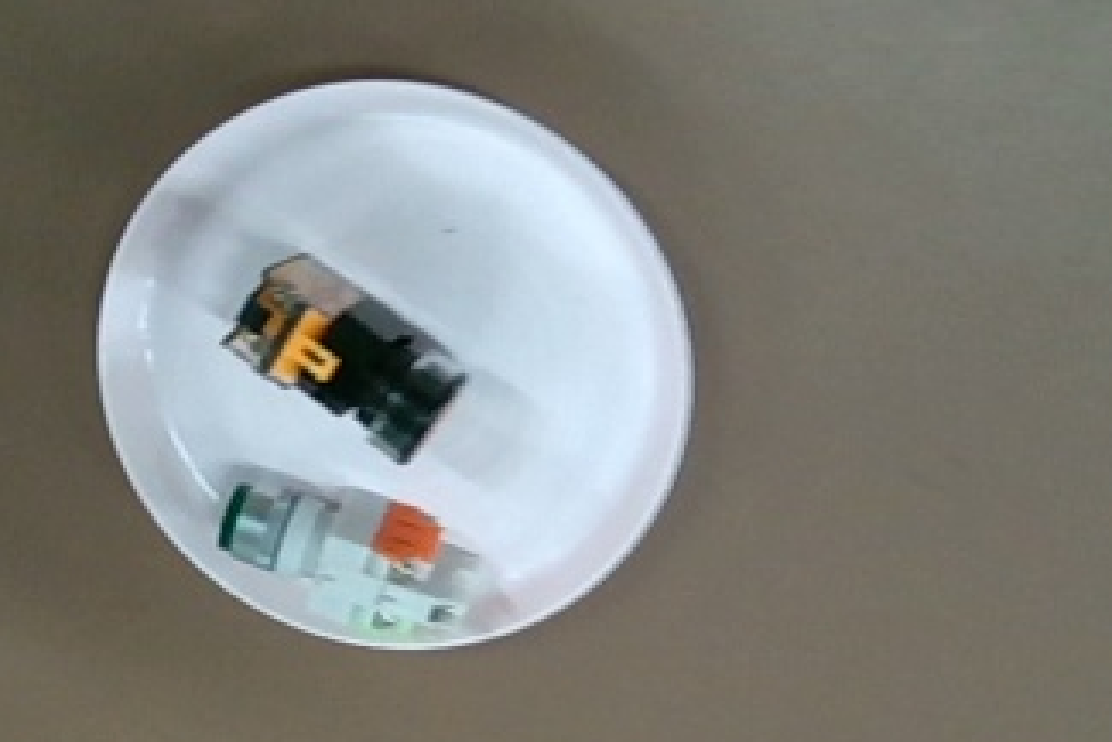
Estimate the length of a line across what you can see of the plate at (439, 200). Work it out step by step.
True size ≈ 18.4 cm
Edges: (100, 364), (689, 364)
Apparent size = 689 - 100 = 589 px
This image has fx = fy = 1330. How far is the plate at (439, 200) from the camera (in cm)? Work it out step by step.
Distance = focal length × true size / apparent size = 1330 × 18.4 / 589 = 41.5 cm
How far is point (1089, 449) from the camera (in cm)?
40.8
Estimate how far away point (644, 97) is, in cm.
38.6
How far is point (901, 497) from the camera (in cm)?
42.1
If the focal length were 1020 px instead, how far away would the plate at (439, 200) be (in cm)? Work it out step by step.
Distance = focal length × true size / apparent size = 1020 × 18.4 / 589 = 31.9 cm
